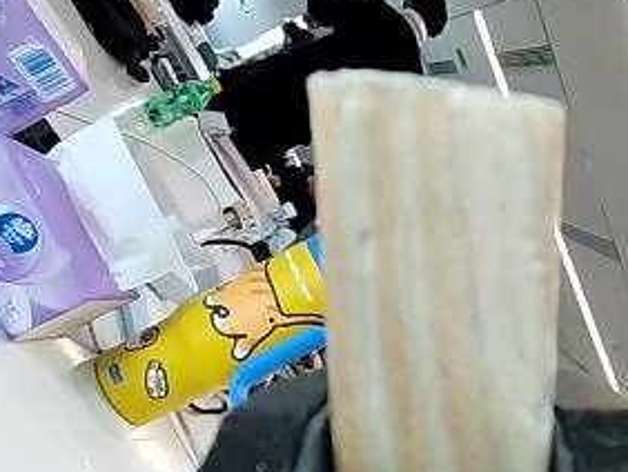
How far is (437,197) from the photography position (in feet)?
0.228

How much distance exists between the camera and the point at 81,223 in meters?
0.504

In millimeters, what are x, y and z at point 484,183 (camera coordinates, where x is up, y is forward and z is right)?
(5, 69, 17)

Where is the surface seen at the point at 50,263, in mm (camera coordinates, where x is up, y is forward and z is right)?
(-21, 465, -164)

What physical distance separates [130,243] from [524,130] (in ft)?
1.531

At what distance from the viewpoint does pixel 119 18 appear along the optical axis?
1378mm

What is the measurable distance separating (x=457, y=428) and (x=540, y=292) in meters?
0.017

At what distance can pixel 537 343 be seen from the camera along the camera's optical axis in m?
0.067

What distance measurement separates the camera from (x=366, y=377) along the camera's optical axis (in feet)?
0.229

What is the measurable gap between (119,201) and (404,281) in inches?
18.29

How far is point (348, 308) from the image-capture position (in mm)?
71

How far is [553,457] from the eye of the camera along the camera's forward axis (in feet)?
0.214

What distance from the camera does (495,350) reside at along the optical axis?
2.65 inches

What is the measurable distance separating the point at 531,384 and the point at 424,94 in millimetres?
32

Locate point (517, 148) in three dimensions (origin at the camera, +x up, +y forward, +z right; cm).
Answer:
(0.9, 6.8, 2.1)

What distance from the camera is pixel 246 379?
1.783 feet
